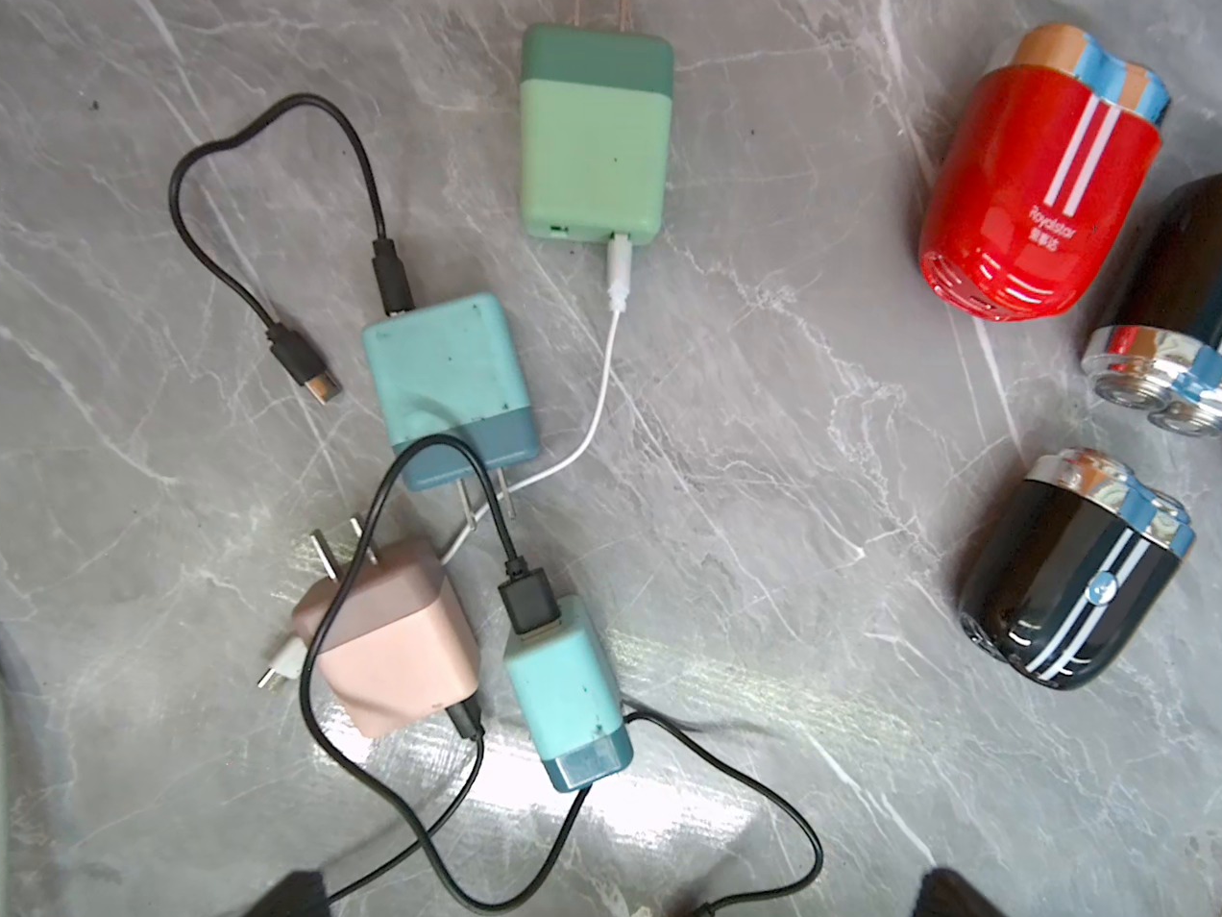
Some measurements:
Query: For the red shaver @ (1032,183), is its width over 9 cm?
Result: no
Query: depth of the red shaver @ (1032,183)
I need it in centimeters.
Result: 18.2 cm
